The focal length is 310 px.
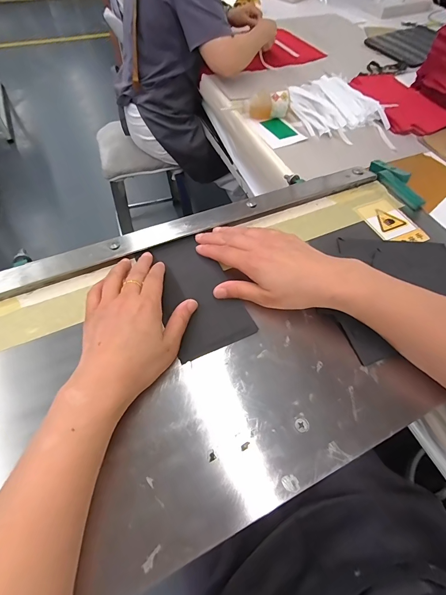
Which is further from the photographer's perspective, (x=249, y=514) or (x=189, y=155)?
(x=189, y=155)

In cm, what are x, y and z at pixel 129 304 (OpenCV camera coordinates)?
(-8.3, 0.6, 27.4)

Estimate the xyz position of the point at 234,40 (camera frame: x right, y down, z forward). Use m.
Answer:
(0.029, -0.638, 0.766)

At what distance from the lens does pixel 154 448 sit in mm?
258

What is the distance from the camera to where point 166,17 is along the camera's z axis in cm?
77.5

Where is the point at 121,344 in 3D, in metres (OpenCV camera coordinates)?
(-0.082, 0.038, 0.249)

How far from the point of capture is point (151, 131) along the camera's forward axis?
0.99 metres

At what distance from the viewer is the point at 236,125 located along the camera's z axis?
0.79m

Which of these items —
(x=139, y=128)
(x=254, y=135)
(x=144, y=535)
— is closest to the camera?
(x=144, y=535)

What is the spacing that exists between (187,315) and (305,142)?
64.7 cm

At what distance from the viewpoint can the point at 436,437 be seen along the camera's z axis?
1.631ft

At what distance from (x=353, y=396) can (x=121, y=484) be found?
8.40 inches

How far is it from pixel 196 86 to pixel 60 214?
1.23 meters

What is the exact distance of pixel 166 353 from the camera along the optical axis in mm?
277

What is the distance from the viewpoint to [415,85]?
90.4cm

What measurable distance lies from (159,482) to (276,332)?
0.556ft

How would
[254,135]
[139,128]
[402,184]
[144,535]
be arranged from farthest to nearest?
[139,128], [254,135], [402,184], [144,535]

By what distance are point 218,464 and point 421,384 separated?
0.681ft

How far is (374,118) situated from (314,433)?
825mm

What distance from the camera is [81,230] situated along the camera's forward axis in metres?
1.90

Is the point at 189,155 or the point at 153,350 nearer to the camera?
the point at 153,350

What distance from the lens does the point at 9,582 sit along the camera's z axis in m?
0.17

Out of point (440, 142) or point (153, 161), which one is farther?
point (153, 161)
